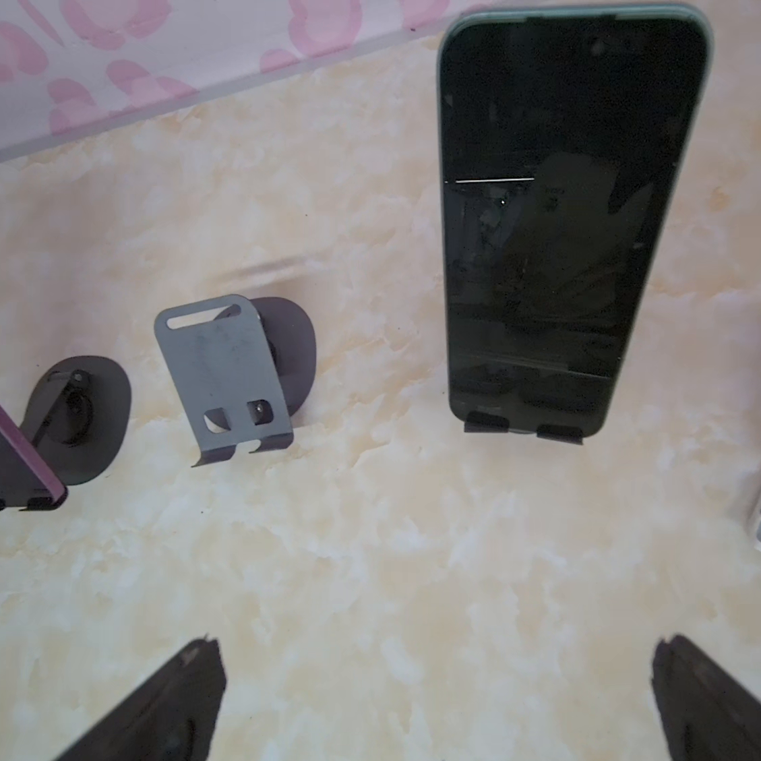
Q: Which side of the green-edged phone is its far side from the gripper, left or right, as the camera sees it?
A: right
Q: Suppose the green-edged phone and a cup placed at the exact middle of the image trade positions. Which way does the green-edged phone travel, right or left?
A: left
